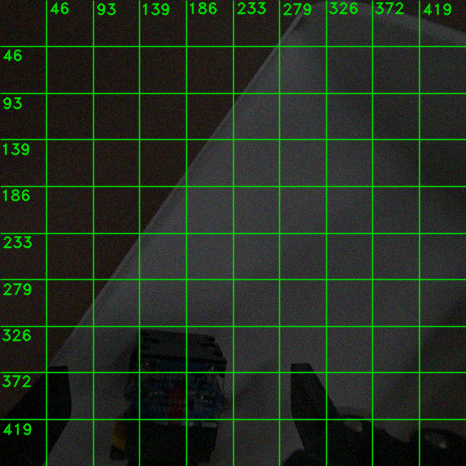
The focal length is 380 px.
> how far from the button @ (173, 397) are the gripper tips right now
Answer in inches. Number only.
1.3
